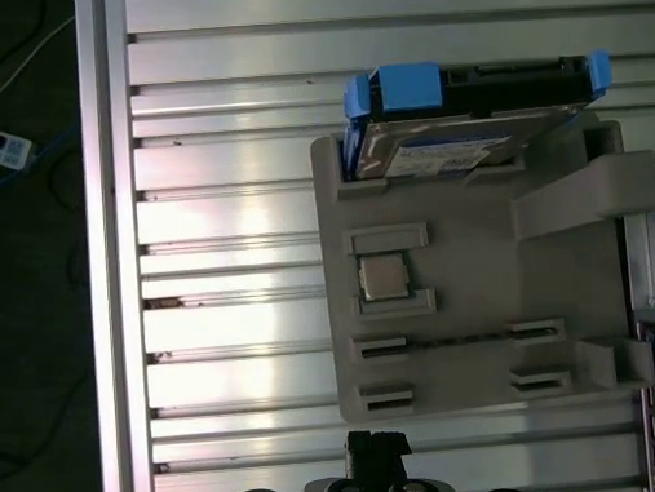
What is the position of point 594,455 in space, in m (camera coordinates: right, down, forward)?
(0.199, 0.156, 0.368)

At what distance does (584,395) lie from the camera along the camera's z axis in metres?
0.370

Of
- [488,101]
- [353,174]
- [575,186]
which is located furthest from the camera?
[353,174]

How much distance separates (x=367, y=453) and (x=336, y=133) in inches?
10.39

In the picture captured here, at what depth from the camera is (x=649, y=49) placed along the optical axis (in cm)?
38.8

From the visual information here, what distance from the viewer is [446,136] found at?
254 mm

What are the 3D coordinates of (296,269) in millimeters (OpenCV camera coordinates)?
(-23, 17, 378)

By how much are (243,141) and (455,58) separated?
0.563 ft

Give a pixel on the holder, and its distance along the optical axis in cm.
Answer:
[460,318], 36.6 cm

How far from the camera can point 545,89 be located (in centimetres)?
22.7

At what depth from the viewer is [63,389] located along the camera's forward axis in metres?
1.191

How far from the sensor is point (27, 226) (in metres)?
1.213

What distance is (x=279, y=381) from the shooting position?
37.2cm

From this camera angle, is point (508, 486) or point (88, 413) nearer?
point (508, 486)

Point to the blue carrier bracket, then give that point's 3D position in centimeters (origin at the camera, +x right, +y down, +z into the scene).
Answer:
(402,87), at (3.3, -6.9, 22.3)

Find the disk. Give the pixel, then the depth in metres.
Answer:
[447,155], 0.297 metres

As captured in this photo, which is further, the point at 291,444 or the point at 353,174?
the point at 291,444

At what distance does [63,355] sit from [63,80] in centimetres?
65.5

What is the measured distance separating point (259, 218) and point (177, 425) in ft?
0.531

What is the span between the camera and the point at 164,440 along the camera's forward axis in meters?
0.372
